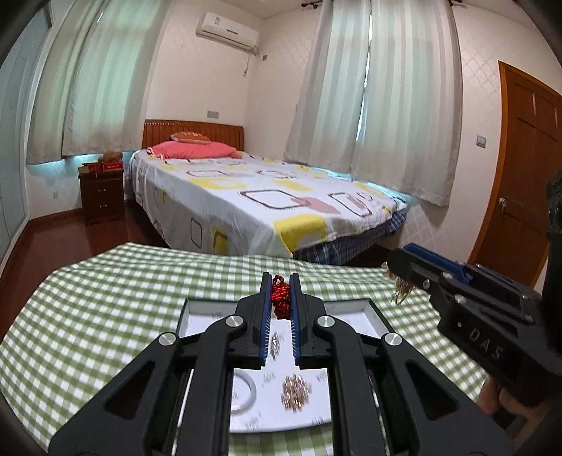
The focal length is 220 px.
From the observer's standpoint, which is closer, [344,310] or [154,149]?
[344,310]

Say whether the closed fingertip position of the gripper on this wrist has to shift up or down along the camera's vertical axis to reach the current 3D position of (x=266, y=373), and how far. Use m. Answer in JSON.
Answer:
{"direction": "down", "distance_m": 0.161}

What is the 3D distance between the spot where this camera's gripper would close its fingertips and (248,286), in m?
0.302

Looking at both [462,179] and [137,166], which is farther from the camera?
[137,166]

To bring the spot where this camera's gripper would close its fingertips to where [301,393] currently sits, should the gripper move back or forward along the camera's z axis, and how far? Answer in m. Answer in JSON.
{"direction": "forward", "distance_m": 0.081}

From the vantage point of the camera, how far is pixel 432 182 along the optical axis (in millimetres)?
1319

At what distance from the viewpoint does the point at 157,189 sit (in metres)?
1.122

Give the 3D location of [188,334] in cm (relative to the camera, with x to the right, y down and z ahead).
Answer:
(-14.0, 16.3, 27.5)

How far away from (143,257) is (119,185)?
5.278 ft

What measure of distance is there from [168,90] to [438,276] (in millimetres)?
2656

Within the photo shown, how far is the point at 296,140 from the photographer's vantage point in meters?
2.107

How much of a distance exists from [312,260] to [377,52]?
1.900 meters

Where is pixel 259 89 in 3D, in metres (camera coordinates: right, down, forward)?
(-0.284, -1.788, 2.420)

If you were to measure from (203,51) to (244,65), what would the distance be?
2.123ft

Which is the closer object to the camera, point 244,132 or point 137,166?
point 137,166

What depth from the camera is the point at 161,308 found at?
0.309m

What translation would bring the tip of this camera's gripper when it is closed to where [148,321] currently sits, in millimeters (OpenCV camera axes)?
(-212, 118, 144)

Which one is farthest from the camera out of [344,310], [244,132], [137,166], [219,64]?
[244,132]

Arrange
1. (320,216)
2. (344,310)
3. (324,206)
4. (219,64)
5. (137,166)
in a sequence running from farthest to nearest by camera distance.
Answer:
(219,64), (137,166), (324,206), (320,216), (344,310)

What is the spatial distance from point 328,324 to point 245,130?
301.2cm

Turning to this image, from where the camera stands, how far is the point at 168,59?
5.276 feet

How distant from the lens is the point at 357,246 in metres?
1.011

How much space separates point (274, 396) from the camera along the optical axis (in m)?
0.208

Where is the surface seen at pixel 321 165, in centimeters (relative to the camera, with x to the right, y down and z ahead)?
(37.2, -57.7, 195.2)

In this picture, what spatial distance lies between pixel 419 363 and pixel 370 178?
1.821 metres

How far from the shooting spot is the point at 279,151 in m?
2.392

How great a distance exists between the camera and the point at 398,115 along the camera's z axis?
1375 millimetres
